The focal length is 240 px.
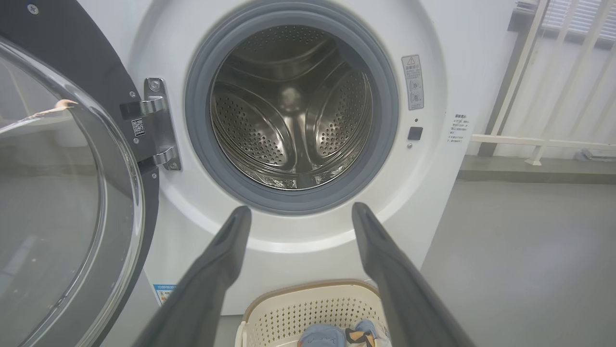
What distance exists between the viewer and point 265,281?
0.496 meters

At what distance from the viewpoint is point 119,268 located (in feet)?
0.920

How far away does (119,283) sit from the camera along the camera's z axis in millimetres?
281

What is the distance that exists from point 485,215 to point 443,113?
854 millimetres

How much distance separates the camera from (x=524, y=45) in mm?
1127

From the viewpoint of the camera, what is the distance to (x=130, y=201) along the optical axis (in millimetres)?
277

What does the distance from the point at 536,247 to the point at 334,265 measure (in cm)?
83.0

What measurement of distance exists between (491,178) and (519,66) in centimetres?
59.0

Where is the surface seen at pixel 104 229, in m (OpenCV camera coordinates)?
(-0.230, 0.070, 0.268)

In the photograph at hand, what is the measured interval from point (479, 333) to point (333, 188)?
0.516m

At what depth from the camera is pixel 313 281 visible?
509 millimetres

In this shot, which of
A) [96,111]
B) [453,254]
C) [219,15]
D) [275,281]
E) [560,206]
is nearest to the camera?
[96,111]

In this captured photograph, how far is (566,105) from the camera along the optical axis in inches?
47.24

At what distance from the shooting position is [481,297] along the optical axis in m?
0.634

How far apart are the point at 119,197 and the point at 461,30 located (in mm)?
480

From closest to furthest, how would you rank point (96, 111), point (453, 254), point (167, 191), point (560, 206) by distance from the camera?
1. point (96, 111)
2. point (167, 191)
3. point (453, 254)
4. point (560, 206)

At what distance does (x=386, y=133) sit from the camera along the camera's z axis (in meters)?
0.385

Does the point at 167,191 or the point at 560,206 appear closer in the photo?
the point at 167,191

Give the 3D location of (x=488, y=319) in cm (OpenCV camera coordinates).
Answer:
(45.5, 37.9, 57.8)

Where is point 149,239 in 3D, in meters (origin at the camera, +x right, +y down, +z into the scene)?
(-0.215, 0.098, 0.328)

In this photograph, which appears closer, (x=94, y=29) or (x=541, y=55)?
(x=94, y=29)

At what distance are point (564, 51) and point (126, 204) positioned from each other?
1807 millimetres

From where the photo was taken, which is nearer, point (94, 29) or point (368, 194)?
point (94, 29)
